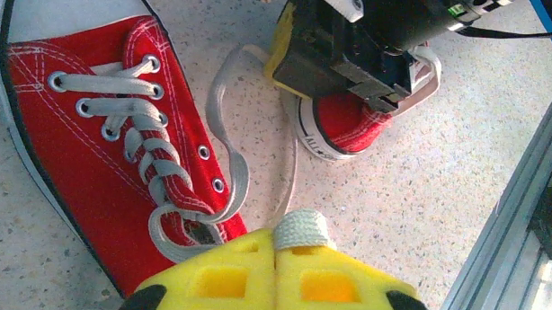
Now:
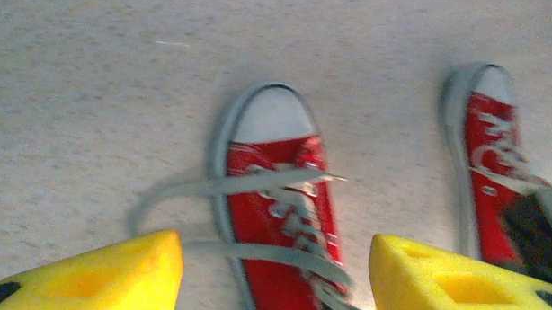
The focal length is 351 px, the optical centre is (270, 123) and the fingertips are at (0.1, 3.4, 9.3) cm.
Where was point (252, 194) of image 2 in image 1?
[63, 115]
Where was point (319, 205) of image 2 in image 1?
[168, 109]
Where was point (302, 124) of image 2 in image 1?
[120, 1]
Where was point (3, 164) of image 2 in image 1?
out of view
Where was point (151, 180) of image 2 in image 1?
out of view
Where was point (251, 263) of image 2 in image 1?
[82, 208]
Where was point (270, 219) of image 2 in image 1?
[99, 145]
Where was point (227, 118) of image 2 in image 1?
out of view
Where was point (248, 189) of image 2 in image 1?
[55, 109]
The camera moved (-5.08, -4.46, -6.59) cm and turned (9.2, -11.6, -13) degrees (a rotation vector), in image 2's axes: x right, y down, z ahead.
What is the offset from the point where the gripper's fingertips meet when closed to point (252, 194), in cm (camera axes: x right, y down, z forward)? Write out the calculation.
Match in image 1: (63, 115)
Lens distortion: small
With the camera's turn undone = (63, 115) rotated by (-9.2, 11.6, 13) degrees = (149, 135)
Disparity in x = 149 - 252 = -103 px
Pixels from centre = 149 - 270 = -121 px
Depth = (focal length * move right - pixels from centre * move ahead) / disparity = (351 * (-5.08) - (-121) * (-6.59)) / (-103) = (-1783.08 - 797.39) / (-103) = -2580.47 / (-103) = 25.1 cm
Right of the camera = (x - centre x) * depth / focal length = (252 - 270) * 25.1 / 351 = -1.3 cm
Down from the camera = (y - centre y) * depth / focal length = (194 - 123) * 25.1 / 351 = 5.1 cm
Offset = (right, down, depth) - fingertips = (-1.3, 5.1, 25.1) - (0.1, 3.4, 9.3) = (-1.4, 1.7, 15.8) cm
Between the fingers? no
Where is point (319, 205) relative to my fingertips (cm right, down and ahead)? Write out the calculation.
Match in image 1: (168, 109)
Lens distortion: small
With the camera's turn undone = (168, 109) rotated by (-9.2, 11.6, 13) degrees = (240, 151)
Disparity in x = 240 - 319 = -79 px
Pixels from centre = 240 - 270 = -30 px
Depth = (focal length * move right - pixels from centre * move ahead) / disparity = (351 * (-5.08) - (-30) * (-6.59)) / (-79) = (-1783.08 - 197.7) / (-79) = -1980.78 / (-79) = 25.1 cm
Right of the camera = (x - centre x) * depth / focal length = (319 - 270) * 25.1 / 351 = 3.5 cm
Down from the camera = (y - centre y) * depth / focal length = (205 - 123) * 25.1 / 351 = 5.9 cm
Offset = (right, down, depth) - fingertips = (3.5, 5.9, 25.1) - (0.1, 3.4, 9.3) = (3.4, 2.5, 15.8) cm
Between the fingers? no
